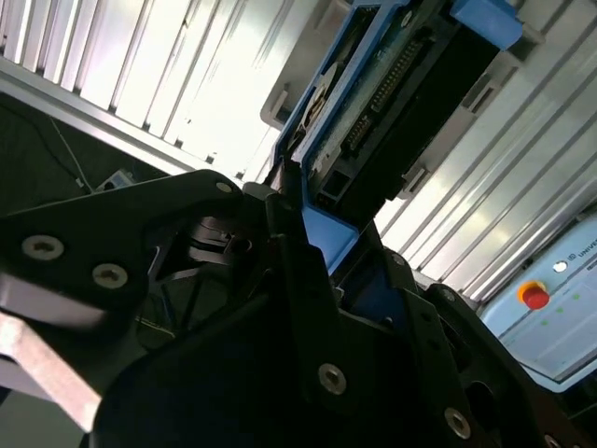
**Question:** please estimate depth for point [522, 113]
Tell me briefly.
**Answer:** It's roughly 41.7 centimetres from the lens.

**Question:** What's the camera depth reading for point [118, 91]? Tell me briefly.
**Answer:** The depth is 40.3 centimetres.

**Question:** Using depth, how far is point [540, 190] from point [580, 152]? Tell me briefly.
**Answer:** My estimate is 6.0 centimetres.

**Question:** Between point [402, 315] and point [118, 91], how far is it? Tell me briefly.
**Answer:** Roughly 41.6 centimetres in a straight line.

**Question:** How far is point [402, 315] from me, looking through this camera? Tell me briefly.
**Answer:** 9.5 centimetres, roughly.

**Question:** Looking at this photo, what's the depth of point [148, 213]? Tell me briefly.
**Answer:** About 8.4 centimetres.

